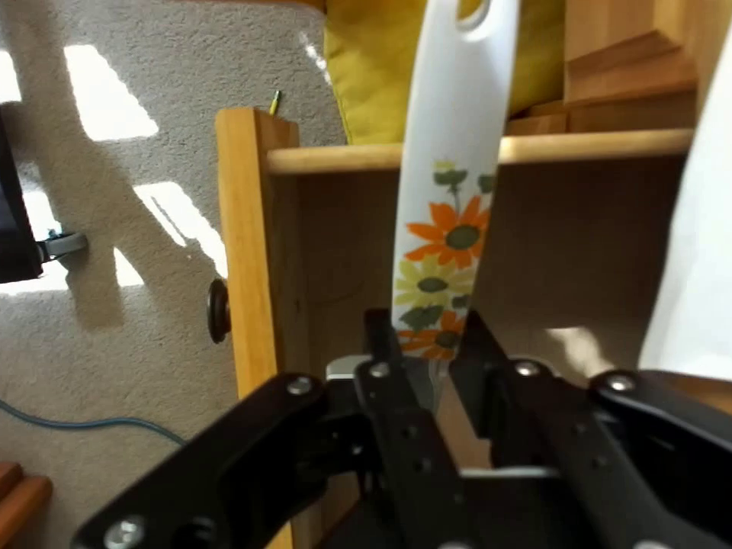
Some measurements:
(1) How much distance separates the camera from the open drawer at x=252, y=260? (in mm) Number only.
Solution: 176
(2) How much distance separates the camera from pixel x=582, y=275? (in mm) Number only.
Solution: 312
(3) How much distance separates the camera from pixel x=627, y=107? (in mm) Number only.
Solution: 233
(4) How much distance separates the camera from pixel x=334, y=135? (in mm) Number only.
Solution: 845
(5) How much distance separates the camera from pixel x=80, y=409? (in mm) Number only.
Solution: 934
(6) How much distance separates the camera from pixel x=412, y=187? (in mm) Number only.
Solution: 131
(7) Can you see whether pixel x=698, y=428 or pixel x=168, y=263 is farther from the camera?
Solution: pixel x=168, y=263
